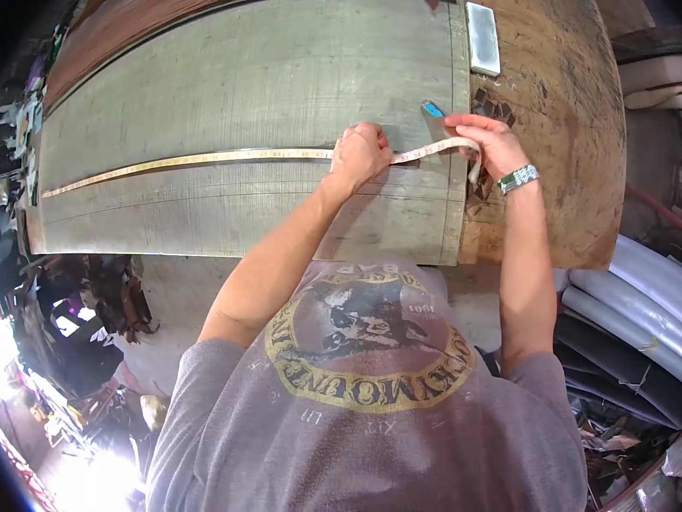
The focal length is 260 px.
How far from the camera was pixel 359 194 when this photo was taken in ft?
1.478

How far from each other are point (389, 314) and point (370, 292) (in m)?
0.051

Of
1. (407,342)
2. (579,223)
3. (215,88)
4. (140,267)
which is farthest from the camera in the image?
(140,267)

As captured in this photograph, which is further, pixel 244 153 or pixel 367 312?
pixel 244 153

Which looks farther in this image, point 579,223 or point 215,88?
point 579,223

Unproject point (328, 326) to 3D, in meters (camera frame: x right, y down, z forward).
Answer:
(-0.013, 0.072, 0.263)

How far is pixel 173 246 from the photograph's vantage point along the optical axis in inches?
19.97

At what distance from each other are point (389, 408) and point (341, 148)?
0.331 meters

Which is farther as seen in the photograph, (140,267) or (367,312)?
(140,267)

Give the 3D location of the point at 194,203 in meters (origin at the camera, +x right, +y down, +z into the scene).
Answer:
(-0.305, -0.110, 0.474)

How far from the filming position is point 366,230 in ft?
1.541

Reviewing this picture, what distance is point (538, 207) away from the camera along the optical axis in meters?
0.273

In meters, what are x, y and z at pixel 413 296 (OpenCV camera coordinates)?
(0.085, 0.048, 0.300)

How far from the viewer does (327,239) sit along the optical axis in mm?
479

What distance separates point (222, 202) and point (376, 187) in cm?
29.6

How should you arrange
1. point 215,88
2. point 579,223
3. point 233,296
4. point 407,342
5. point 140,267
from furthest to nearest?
point 140,267
point 579,223
point 215,88
point 233,296
point 407,342

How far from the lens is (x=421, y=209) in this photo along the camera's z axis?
45.1cm

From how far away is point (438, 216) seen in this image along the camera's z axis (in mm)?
451

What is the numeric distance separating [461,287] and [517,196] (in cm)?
129.9

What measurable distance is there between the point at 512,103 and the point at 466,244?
0.324 metres

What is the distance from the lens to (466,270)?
143.6 centimetres

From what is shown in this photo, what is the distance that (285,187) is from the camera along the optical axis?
1.497 ft

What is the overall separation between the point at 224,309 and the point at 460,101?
1.626 ft
